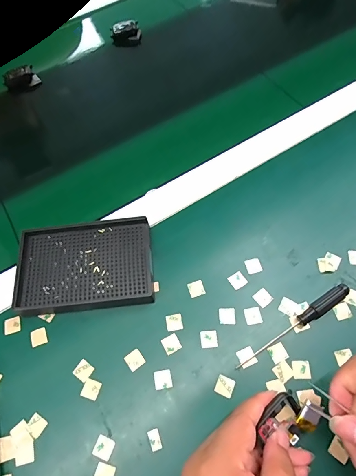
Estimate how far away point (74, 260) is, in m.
0.33
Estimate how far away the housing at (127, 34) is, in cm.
55.7
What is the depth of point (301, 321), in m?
0.30
